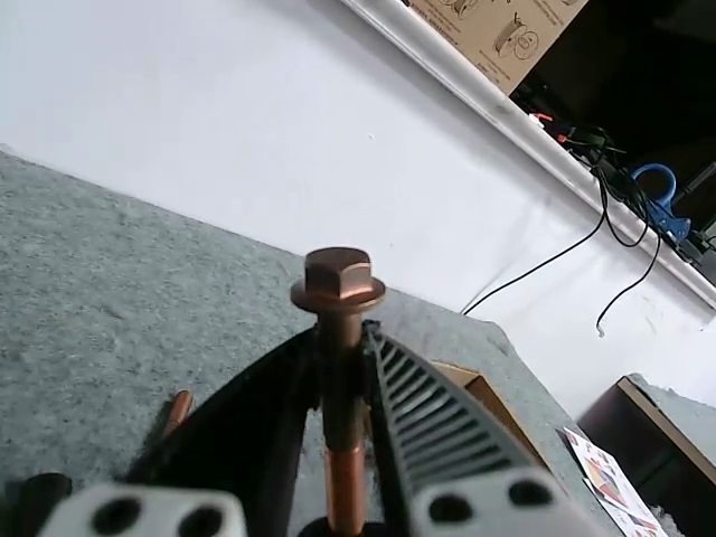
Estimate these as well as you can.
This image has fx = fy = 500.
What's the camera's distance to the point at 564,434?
Approximately 62.3cm.
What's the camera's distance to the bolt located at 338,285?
Approximately 11.4cm.
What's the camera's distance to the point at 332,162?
Approximately 56.5cm.
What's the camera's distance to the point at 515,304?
Approximately 87.1cm.
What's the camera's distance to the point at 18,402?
Approximately 22.5cm.
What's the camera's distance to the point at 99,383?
Approximately 26.0cm.
